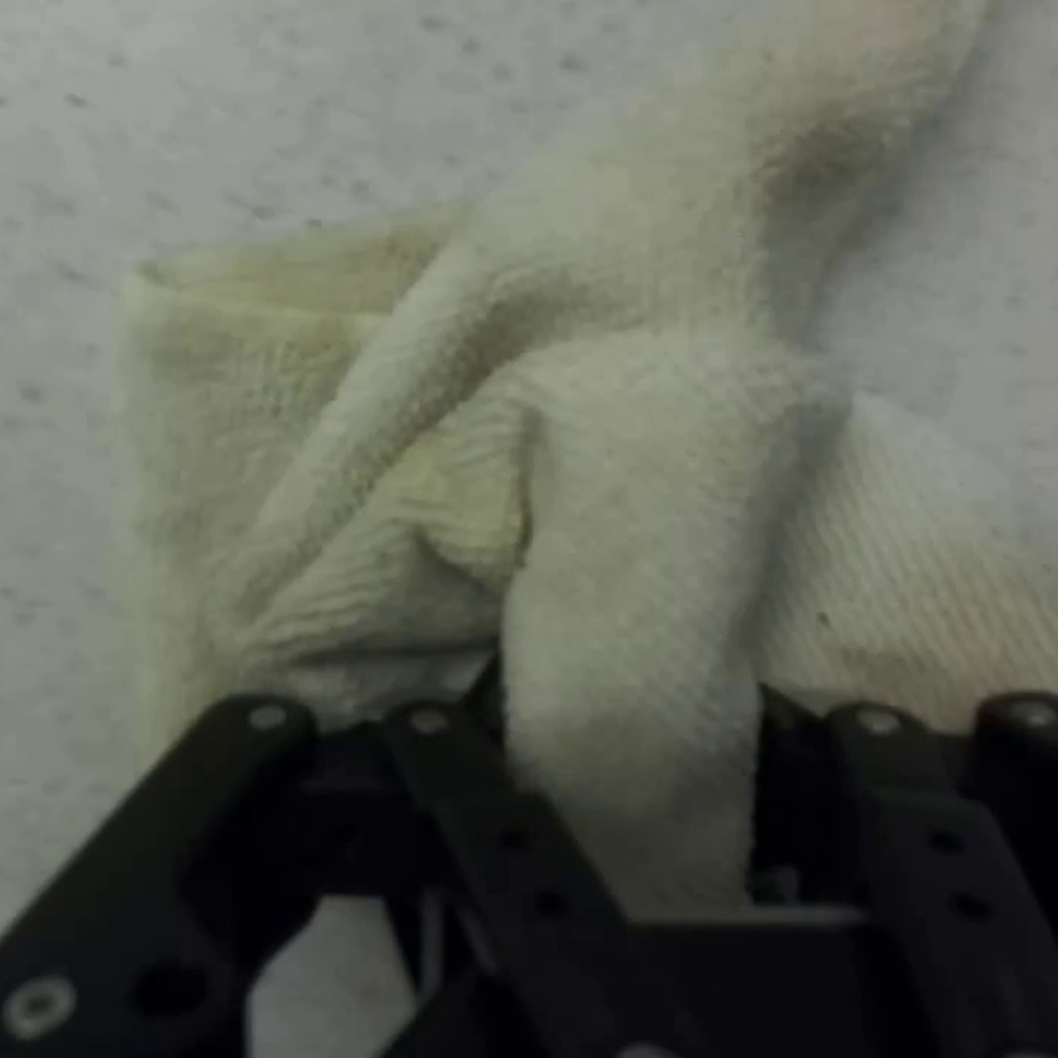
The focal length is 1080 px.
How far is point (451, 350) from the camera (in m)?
0.136
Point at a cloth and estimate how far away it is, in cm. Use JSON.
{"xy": [509, 438], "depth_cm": 13.3}
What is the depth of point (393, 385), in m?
0.137
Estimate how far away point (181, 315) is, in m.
0.145
